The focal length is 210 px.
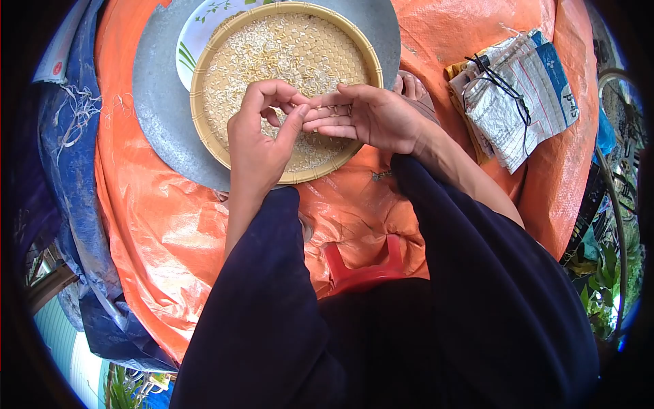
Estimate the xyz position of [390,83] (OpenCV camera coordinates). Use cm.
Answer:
(8.9, -17.9, 28.8)

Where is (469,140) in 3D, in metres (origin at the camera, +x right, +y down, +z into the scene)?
(0.326, -0.138, 0.415)

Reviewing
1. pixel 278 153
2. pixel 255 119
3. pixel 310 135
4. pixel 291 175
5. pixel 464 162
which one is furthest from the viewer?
pixel 291 175

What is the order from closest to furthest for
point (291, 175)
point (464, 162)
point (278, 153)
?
1. point (278, 153)
2. point (464, 162)
3. point (291, 175)

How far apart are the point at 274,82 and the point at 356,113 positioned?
0.427 feet

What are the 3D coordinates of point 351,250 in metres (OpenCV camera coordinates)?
(0.045, 0.138, 0.536)

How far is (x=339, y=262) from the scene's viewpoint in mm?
478

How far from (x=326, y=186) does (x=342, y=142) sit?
0.406 feet

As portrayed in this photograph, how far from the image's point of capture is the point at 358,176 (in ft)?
1.406

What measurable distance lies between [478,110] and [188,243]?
0.712 metres

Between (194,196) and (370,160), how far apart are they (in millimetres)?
380

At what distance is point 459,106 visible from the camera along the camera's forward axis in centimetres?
36.2

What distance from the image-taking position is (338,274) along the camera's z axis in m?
0.470

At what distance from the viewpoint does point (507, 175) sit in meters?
0.435

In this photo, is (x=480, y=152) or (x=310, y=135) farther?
(x=480, y=152)

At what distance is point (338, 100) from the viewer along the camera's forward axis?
253 millimetres

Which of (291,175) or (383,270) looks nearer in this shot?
(291,175)

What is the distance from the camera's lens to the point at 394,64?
272mm

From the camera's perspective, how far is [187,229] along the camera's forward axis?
1.351 ft

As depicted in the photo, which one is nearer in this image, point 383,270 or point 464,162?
point 464,162

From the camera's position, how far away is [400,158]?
282mm

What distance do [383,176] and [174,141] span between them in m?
0.439

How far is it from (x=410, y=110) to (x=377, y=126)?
0.056 meters
